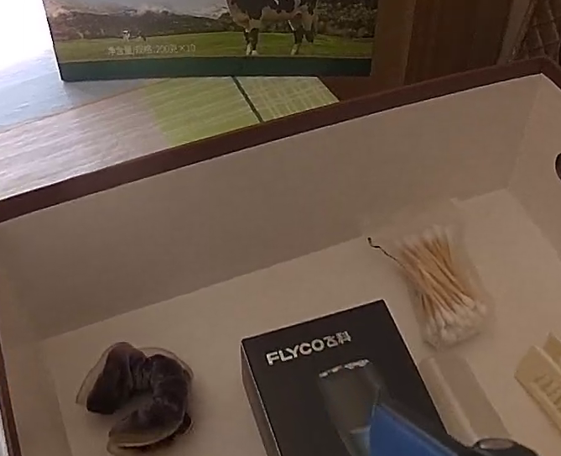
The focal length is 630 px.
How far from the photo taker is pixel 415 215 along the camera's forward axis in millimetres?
422

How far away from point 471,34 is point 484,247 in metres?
0.569

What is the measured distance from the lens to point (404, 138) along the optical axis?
1.173 feet

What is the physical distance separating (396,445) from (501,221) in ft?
1.098

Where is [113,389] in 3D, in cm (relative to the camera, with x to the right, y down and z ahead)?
(-8.3, 8.2, 30.1)

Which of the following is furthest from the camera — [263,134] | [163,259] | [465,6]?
[465,6]

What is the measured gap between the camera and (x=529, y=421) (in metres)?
0.332

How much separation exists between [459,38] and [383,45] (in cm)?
14.4

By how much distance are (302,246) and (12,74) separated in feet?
1.114

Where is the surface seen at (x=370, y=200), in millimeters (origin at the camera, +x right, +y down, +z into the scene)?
(56, -17, 388)

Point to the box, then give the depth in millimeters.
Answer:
(448,93), 346 millimeters

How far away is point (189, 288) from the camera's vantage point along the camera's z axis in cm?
37.9

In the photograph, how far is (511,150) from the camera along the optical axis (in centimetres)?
41.4

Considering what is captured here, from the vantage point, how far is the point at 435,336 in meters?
0.354

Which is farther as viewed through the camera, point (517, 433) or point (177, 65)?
point (177, 65)

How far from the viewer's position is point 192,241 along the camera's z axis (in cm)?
34.6

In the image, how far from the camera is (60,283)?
32.6 cm

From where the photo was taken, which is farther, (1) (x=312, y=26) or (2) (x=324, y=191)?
(1) (x=312, y=26)
